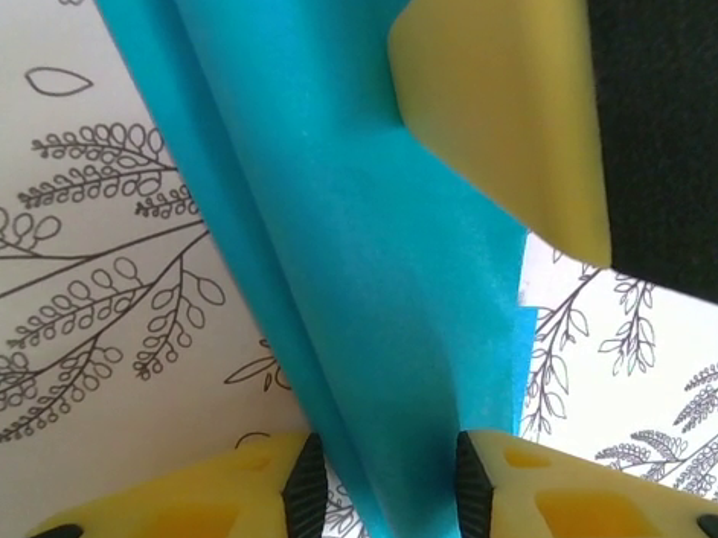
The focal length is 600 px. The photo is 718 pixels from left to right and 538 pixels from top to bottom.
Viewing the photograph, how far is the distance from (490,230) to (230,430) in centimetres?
5.1

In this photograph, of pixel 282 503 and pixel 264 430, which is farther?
pixel 264 430

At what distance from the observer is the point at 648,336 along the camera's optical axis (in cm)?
11.8

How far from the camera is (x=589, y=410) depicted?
116 millimetres

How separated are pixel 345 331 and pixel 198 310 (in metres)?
0.022

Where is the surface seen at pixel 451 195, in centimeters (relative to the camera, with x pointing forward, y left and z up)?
(9.3, -1.5, 1.2)

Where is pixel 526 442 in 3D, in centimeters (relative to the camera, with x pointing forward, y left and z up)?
(8.3, -2.3, -2.4)

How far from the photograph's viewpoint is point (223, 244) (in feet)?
0.274

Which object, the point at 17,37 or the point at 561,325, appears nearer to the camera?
the point at 17,37

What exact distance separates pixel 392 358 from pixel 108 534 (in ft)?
0.151

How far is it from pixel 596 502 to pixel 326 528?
0.047m

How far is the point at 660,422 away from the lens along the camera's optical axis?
0.124 metres

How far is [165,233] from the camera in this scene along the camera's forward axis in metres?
0.081

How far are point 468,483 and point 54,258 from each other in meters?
0.064

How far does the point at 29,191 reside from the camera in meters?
0.074

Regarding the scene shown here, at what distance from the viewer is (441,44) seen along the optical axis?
6.5 centimetres

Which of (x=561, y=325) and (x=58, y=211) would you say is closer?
(x=58, y=211)

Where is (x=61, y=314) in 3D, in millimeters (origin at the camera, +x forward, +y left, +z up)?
(79, 39, -6)

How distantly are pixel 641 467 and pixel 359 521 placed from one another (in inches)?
2.50

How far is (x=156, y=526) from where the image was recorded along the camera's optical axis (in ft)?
0.230

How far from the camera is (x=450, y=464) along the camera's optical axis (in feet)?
0.339
